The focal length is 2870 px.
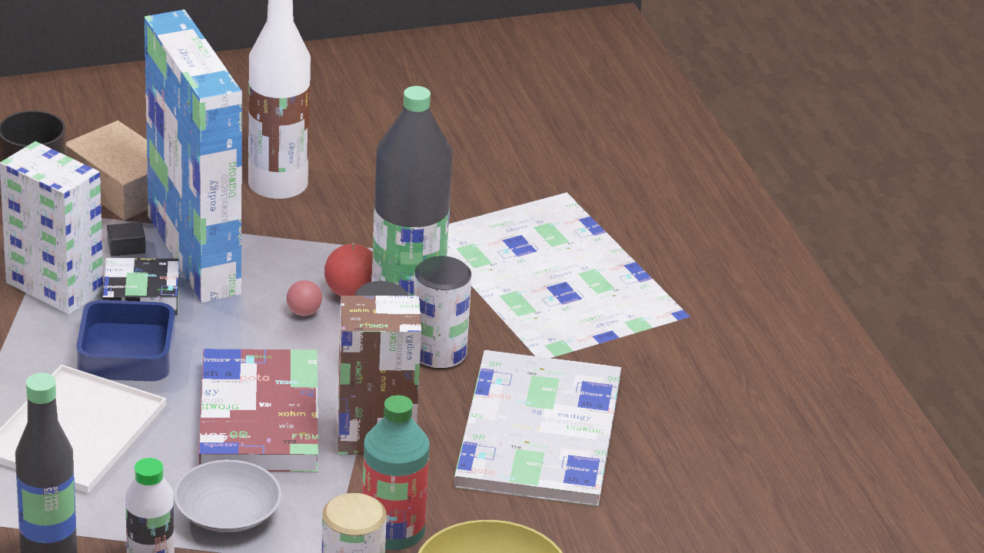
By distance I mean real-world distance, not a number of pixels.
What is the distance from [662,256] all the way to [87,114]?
793 millimetres

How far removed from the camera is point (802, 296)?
352.0cm

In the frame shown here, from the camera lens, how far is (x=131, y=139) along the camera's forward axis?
362.7 cm

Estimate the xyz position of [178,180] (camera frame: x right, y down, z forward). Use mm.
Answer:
(-374, -114, 3424)

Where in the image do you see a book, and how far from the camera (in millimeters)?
(260,408), 3241 millimeters

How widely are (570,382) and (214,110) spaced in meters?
0.516

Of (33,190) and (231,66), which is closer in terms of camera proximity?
(33,190)

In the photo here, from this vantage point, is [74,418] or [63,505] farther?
[74,418]

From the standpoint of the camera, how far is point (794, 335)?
3.454m

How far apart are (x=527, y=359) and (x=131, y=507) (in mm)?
568

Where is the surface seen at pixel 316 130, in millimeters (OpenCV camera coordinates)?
(-231, -192, 3770)

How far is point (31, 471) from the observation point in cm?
295.8

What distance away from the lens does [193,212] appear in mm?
3393

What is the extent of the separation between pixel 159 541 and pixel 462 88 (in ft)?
3.439

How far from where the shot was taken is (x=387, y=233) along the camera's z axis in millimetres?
3339

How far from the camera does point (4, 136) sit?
11.693 ft

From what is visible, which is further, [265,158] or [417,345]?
[265,158]

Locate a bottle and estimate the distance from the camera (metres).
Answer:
[398, 472], 3.032 metres

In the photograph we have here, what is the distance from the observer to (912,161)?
4.929 m
